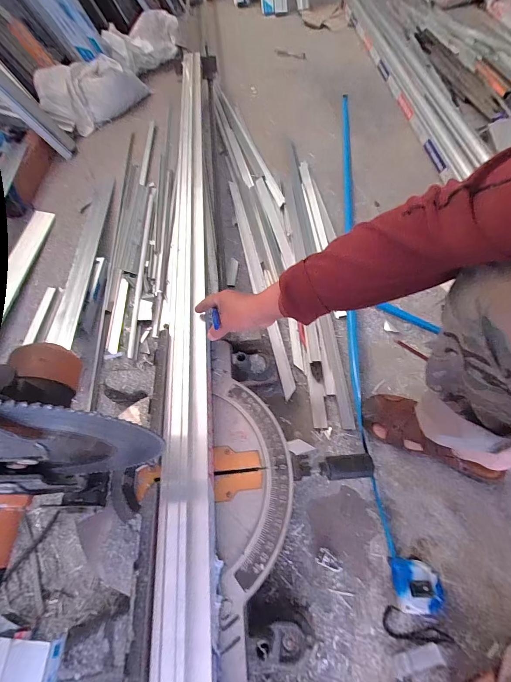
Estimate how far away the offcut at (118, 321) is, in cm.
79.5
